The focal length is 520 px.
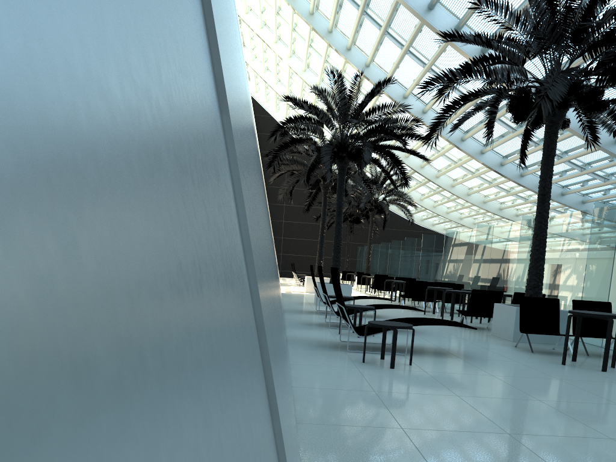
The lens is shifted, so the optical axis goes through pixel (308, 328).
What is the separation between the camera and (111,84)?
29 centimetres

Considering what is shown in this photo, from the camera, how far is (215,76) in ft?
3.87

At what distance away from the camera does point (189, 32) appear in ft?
2.55

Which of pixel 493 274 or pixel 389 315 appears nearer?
pixel 389 315

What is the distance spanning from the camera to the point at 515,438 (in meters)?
3.89

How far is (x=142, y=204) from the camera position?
1.05 feet

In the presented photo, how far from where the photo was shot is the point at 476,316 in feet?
37.6

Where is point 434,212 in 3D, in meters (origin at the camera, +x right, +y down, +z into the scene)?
(8.06, -7.45, 33.53)

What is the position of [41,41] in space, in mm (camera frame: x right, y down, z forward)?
(-102, -110, 200)

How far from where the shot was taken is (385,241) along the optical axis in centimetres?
4018

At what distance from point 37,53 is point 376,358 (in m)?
6.85

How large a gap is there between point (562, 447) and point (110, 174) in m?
4.10

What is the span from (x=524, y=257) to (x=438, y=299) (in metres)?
5.03

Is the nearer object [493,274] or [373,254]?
[493,274]

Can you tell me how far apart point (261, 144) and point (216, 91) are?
3992 centimetres

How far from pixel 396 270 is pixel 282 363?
24.6 m

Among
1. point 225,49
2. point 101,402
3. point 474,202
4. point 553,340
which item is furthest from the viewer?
point 474,202

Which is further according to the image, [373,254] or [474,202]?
[373,254]

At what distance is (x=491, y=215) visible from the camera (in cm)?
3156

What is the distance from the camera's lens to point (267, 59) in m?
30.4

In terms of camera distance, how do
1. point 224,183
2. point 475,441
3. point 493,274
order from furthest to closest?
point 493,274
point 475,441
point 224,183

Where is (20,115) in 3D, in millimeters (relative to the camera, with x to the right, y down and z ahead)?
(-94, -70, 172)

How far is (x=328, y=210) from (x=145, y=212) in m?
38.4
